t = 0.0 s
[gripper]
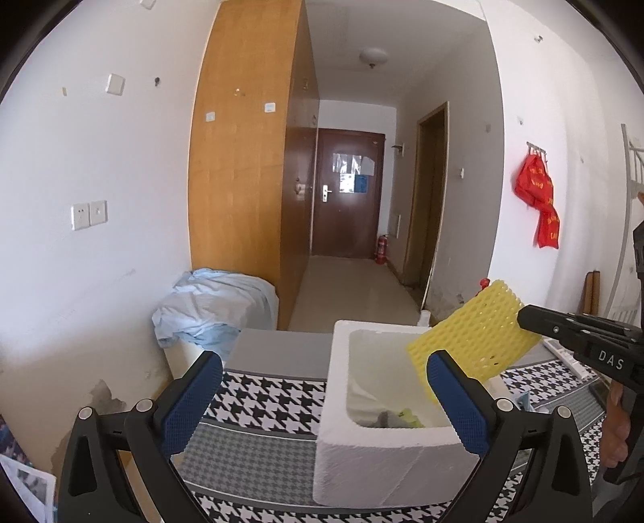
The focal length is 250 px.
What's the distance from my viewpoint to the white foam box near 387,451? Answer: I'd say 0.14 m.
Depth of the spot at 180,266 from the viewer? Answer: Somewhere near 1.29 m.
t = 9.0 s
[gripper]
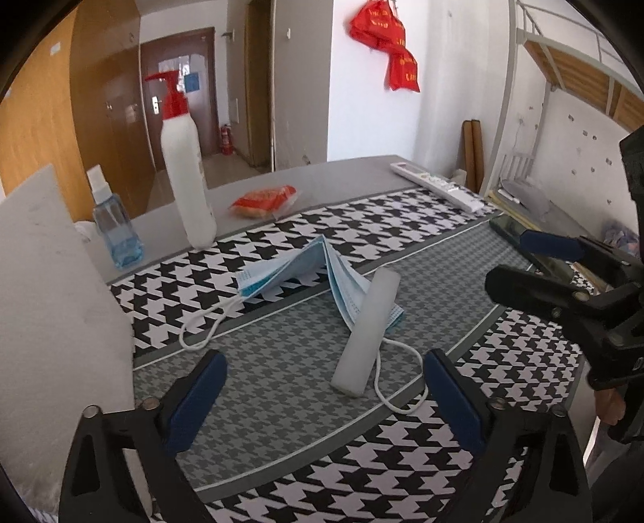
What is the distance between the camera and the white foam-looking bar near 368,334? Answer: Somewhere near 0.17 m.
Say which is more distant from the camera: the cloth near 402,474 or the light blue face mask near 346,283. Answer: The light blue face mask is more distant.
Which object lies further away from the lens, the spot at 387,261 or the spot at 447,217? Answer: It's the spot at 447,217.
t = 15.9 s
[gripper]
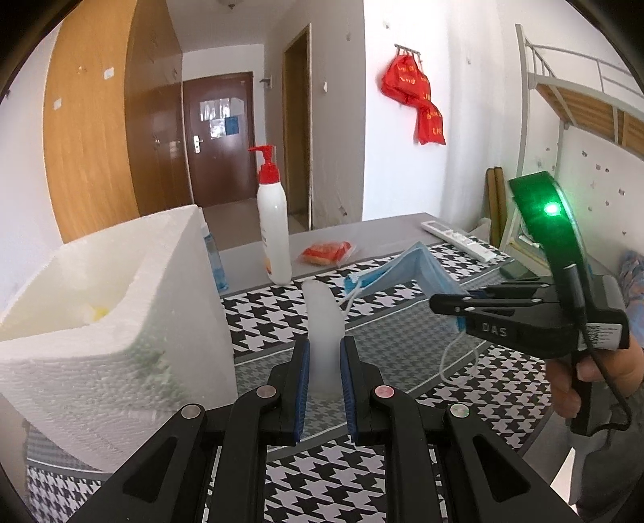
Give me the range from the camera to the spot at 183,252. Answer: About 0.13 m from the camera.
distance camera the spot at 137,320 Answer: Depth: 0.07 m.
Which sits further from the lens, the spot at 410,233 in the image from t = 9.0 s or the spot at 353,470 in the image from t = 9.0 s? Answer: That's the spot at 410,233 in the image from t = 9.0 s.
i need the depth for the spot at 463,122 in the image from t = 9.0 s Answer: Around 1.56 m.
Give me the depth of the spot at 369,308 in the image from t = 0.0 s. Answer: I'd say 2.36 m.
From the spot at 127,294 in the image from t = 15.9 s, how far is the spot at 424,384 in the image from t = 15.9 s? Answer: My estimate is 0.25 m.
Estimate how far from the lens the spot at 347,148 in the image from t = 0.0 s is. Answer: I'd say 3.40 m.
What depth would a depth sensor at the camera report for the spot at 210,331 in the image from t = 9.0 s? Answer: Approximately 0.18 m.
